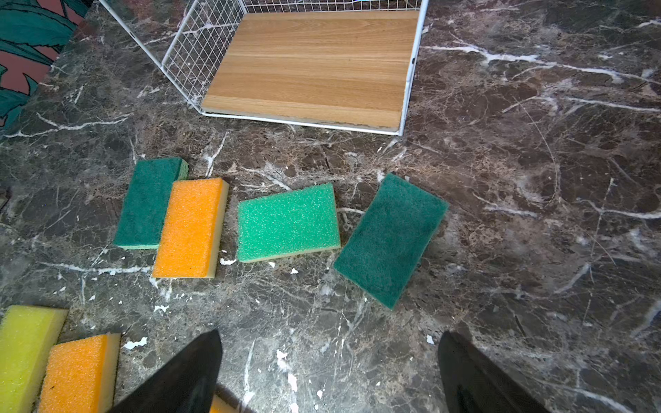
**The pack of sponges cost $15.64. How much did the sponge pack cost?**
The sponge pack cost $15.64.

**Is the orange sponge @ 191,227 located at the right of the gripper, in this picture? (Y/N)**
N

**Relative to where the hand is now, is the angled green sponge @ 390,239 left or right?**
right

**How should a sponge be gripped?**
Grip it gently by its opposite sides, since it is soft and squashes easily.

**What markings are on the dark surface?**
It has a marbled look with pale, whitish veins running through it.

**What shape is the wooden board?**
The wooden board looks like a rectangle.

